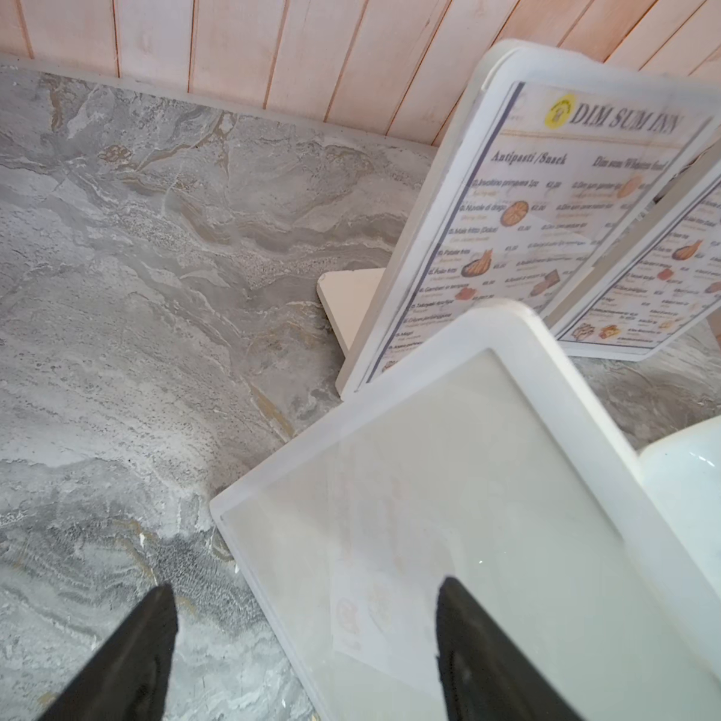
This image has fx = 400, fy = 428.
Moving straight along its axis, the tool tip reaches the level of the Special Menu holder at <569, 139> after 15.1 centimetres.
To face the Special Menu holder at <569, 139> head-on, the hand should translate 12.3 centimetres right and 9.3 centimetres up.
